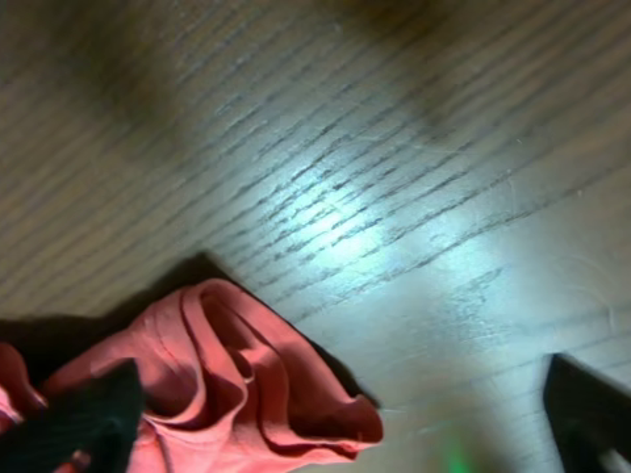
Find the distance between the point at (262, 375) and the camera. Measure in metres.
0.158 m
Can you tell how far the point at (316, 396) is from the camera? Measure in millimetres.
172 mm
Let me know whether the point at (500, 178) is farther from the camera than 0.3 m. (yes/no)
no
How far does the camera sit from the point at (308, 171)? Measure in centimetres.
12.5 cm
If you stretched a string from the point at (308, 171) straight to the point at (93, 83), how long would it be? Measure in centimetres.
6.0 cm
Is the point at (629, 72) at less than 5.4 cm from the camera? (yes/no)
no
